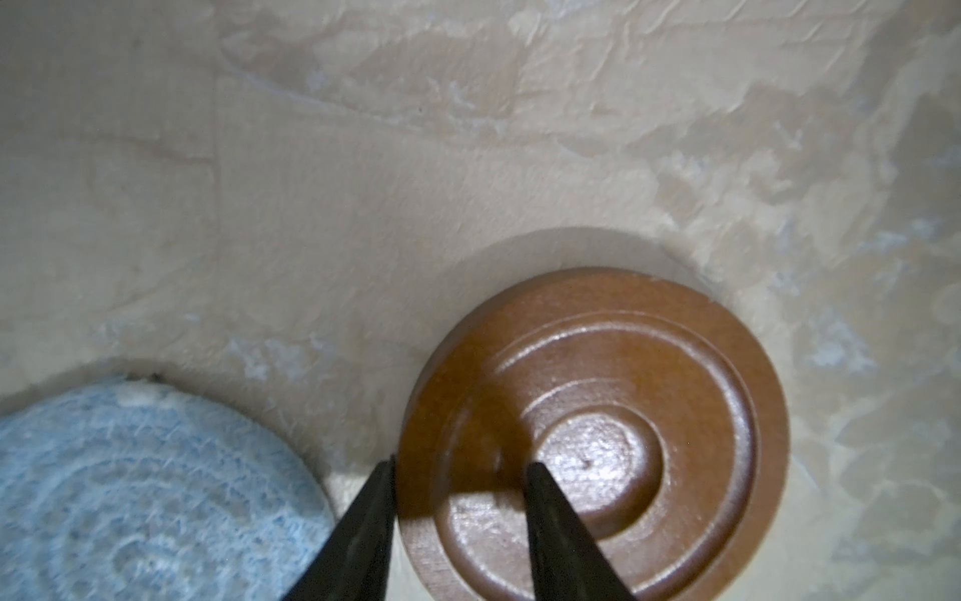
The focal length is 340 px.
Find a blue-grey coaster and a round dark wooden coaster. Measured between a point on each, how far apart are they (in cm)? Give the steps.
Blue-grey coaster: pixel (158, 499), depth ~ 9.1 cm
Round dark wooden coaster: pixel (602, 374), depth ~ 8.6 cm
Offset in the image plane ~ 12.3 cm
Depth offset = 9.1 - 8.6 = 0.5 cm
Total distance = sqrt(offset in the image plane**2 + depth offset**2) = sqrt(12.3**2 + 0.5**2) = 12.3 cm
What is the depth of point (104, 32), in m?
0.077
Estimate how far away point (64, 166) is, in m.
0.082
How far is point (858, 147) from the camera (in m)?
0.090
